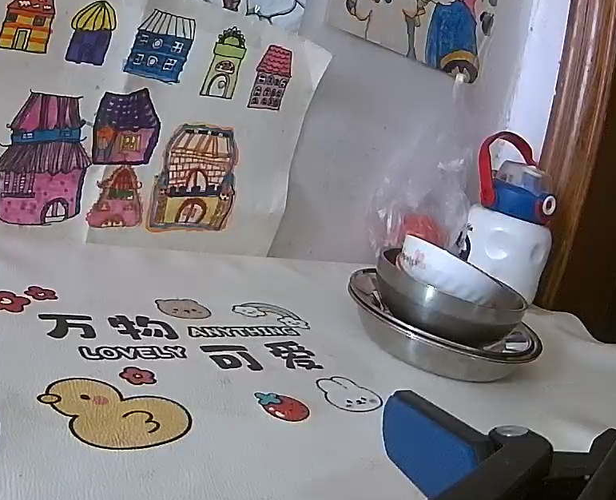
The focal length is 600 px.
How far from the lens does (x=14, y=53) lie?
405 mm

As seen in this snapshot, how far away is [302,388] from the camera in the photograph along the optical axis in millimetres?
350

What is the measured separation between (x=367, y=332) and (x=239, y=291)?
0.354 ft

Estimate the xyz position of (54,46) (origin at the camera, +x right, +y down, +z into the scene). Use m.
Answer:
(-0.194, -0.163, 0.423)

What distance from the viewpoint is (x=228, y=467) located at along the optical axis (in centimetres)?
25.3

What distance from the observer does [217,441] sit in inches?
10.66

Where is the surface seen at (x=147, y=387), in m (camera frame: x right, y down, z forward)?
(-0.082, 0.072, 0.298)

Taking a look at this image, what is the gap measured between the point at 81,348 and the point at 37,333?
0.092ft

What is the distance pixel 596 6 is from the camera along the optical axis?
2.155ft

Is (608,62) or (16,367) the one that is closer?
(16,367)

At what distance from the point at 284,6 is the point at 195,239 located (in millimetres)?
236

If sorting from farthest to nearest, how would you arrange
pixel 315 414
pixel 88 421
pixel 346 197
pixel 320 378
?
pixel 346 197 → pixel 320 378 → pixel 315 414 → pixel 88 421

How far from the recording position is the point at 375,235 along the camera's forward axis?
0.67 meters

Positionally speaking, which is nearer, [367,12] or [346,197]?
[367,12]

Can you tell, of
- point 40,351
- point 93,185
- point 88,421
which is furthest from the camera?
point 93,185

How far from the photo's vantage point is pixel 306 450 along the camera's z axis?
28.5 cm

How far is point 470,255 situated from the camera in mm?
670

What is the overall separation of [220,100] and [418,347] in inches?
11.02

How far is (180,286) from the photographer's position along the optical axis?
0.45 meters

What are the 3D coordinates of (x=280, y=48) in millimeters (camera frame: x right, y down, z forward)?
(-21, -189, 542)

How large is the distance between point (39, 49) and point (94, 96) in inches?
2.38

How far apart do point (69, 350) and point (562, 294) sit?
2.069 feet

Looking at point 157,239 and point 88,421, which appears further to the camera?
point 157,239
